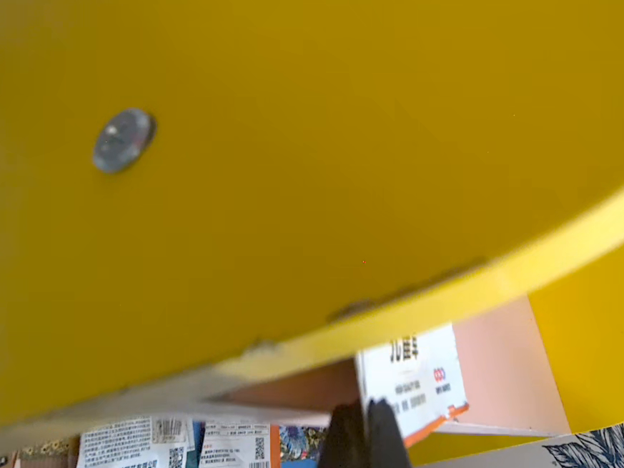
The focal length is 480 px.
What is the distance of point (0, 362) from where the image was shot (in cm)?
7.9

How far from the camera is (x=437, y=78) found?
53mm

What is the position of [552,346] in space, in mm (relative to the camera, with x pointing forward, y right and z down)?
(484, 242, 104)

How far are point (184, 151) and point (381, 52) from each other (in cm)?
3.2

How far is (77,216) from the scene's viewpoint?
0.081 metres

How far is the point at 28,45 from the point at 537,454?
0.914 m

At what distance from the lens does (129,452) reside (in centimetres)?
36.3

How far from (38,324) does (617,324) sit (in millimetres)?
511

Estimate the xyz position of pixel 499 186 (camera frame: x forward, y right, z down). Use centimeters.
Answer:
(4.5, 1.8, -0.4)

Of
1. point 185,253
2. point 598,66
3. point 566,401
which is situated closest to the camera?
point 598,66

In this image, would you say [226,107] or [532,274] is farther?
[226,107]

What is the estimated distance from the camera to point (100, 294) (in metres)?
0.071

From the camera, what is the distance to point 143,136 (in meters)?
0.078

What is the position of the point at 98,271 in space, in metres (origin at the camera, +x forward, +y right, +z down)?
(0.073, -0.029, 0.004)

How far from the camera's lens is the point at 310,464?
1.808ft

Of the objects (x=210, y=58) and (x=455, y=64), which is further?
(x=210, y=58)

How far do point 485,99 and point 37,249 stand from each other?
7.3 cm

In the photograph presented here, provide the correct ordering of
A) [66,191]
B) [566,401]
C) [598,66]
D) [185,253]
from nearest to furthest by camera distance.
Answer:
[598,66] → [185,253] → [66,191] → [566,401]

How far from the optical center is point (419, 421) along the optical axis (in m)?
0.124

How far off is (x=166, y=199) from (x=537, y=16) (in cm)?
5.3

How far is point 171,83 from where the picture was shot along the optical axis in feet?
0.265
